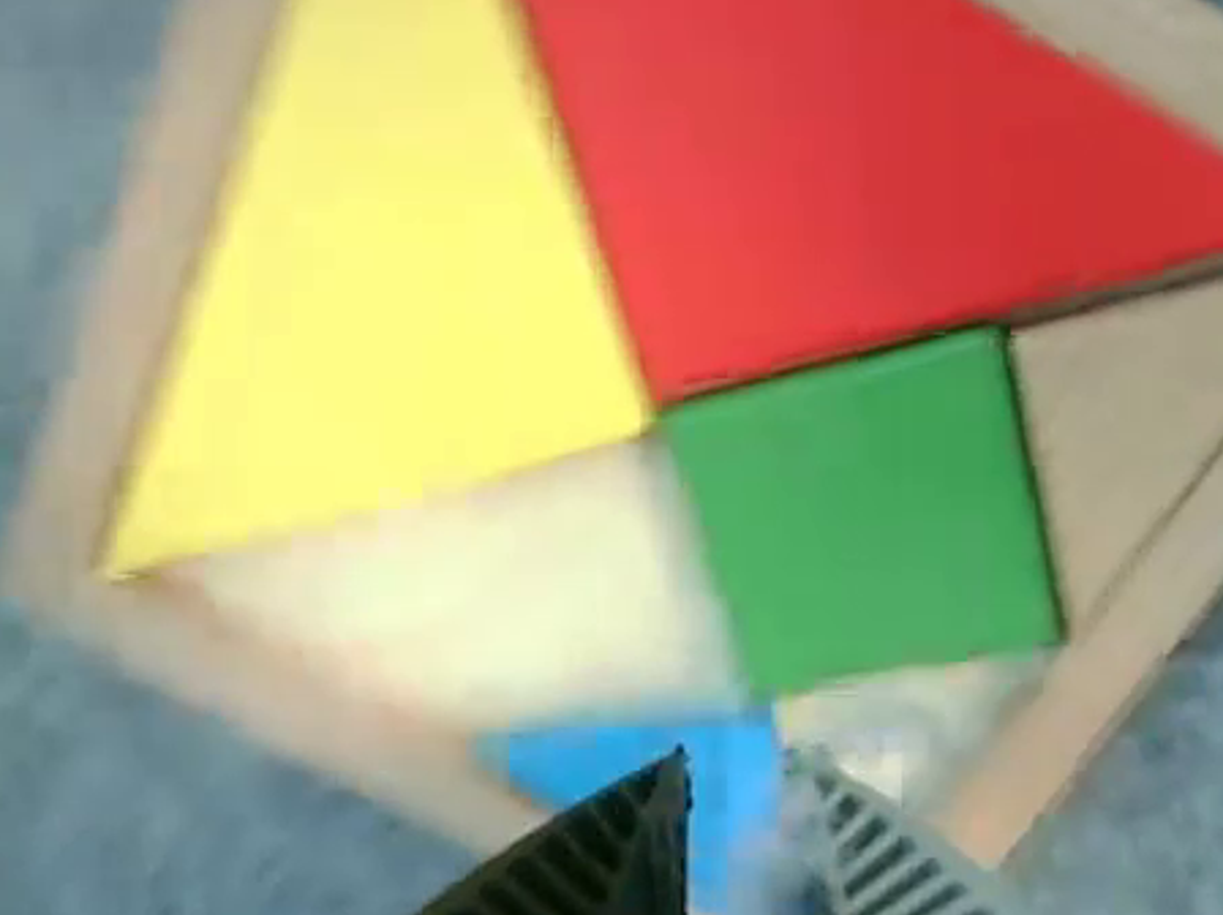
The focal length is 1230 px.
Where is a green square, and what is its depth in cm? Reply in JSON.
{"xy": [862, 502], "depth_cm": 13.0}
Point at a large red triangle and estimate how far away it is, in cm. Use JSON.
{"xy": [862, 132], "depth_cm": 11.7}
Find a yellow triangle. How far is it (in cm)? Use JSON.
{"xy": [388, 270], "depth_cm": 12.6}
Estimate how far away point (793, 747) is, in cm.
15.1
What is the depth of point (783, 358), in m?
0.126
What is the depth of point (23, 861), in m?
0.174
